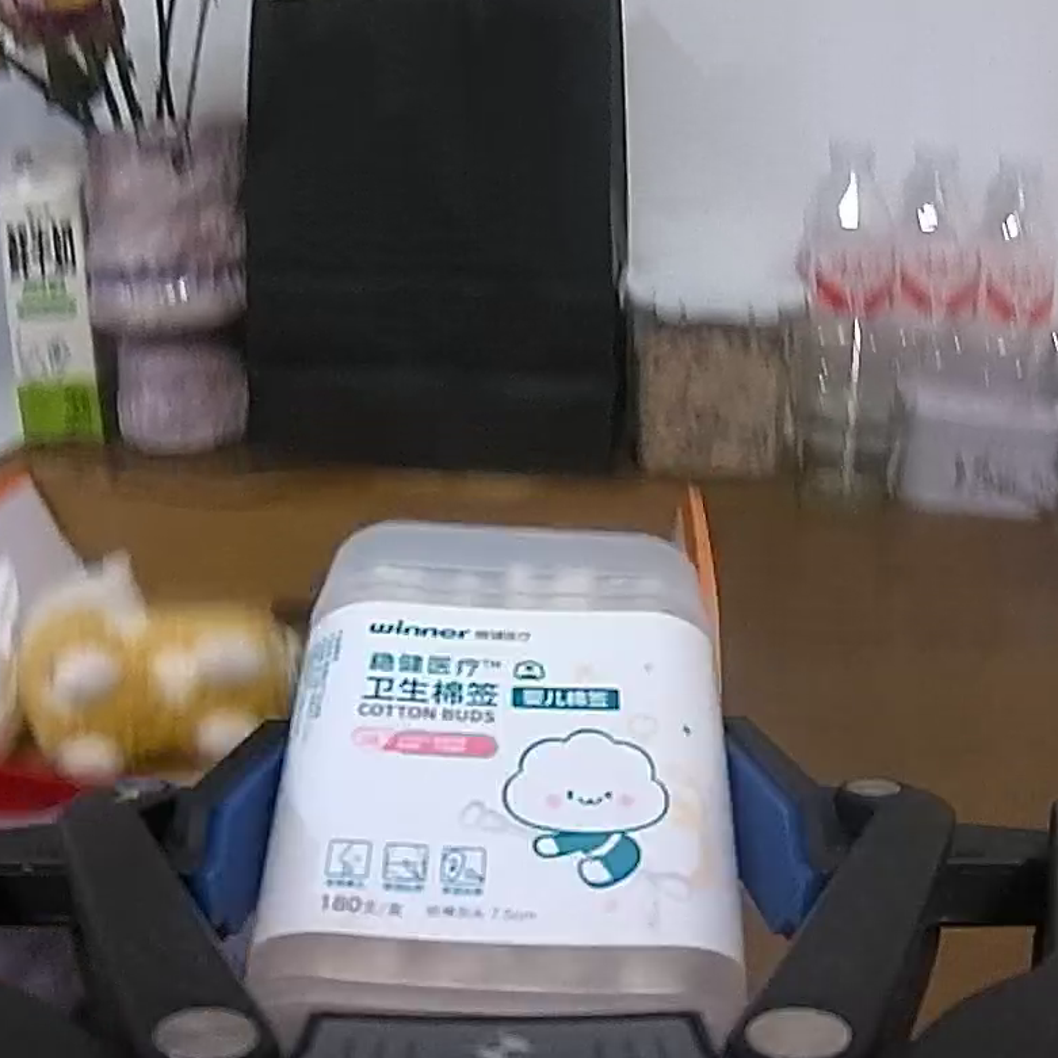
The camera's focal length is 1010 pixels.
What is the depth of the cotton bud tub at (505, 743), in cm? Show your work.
Real span ≈ 5.0 cm
Edge pixels: (284, 777), (726, 783)
Span in the image = √((726 − 284)² + (783 − 777)²) = 442 px
Distance from the camera = focal length × real span / span in the image = 1010 × 5.0 / 442 = 11.4 cm
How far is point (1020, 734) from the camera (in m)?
0.367
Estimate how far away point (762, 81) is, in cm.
65.8
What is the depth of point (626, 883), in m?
0.099
